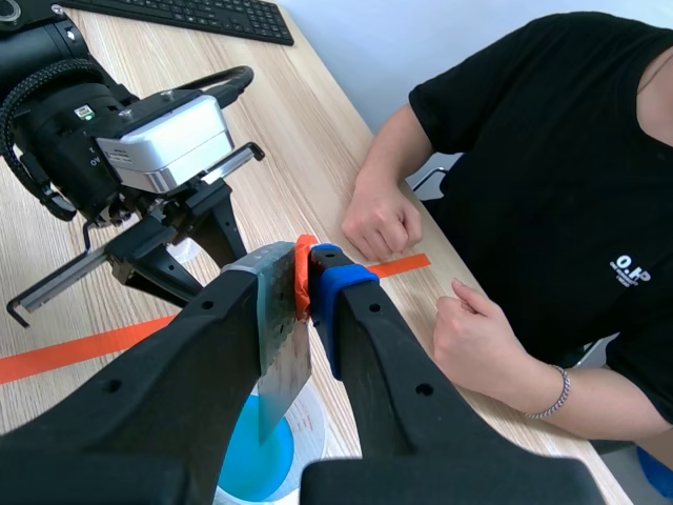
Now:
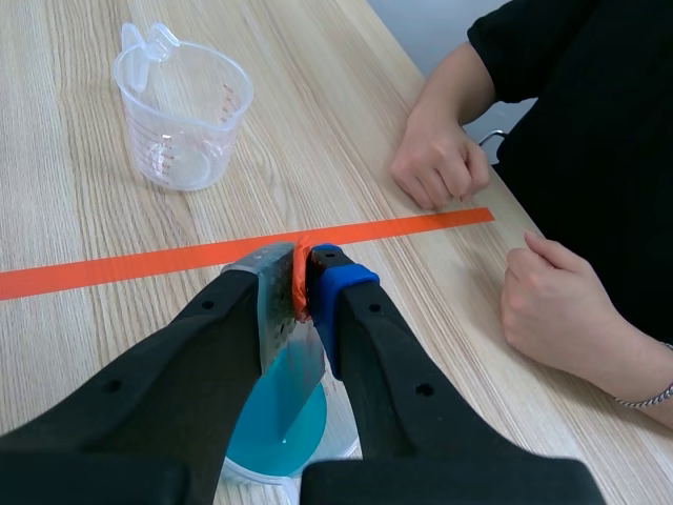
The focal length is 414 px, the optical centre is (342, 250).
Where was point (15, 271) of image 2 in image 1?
[38, 349]
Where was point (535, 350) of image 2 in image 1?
[459, 378]
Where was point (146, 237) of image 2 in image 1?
[141, 309]
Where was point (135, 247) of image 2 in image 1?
[132, 319]
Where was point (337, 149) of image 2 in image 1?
[295, 211]
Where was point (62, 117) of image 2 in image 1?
hidden
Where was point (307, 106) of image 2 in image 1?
[269, 172]
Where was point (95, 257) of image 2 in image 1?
[101, 330]
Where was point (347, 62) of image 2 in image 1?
[303, 124]
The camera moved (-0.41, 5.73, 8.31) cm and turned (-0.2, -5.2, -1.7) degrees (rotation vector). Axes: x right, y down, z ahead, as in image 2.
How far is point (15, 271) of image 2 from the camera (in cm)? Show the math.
Same point in image 1: (38, 349)
Lens distortion: too large to triangulate
Estimated depth ≈ 26.0 cm
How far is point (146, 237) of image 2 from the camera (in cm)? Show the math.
Same point in image 1: (141, 309)
Lens distortion: small
With the camera's turn undone = (141, 309) rotated by (0.2, 5.2, 1.7) degrees = (184, 300)
Shift in y = 300 − 237 = 63 px
Pixels from centre = 300 − 250 = 50 px
Depth = (focal length × move down − pixels from centre × move ahead) / shift = (414 × 5.73 − 50 × 8.31) / 63 = (2372.22 − 415.5) / 63 = 1956.72 / 63 = 31.1 cm
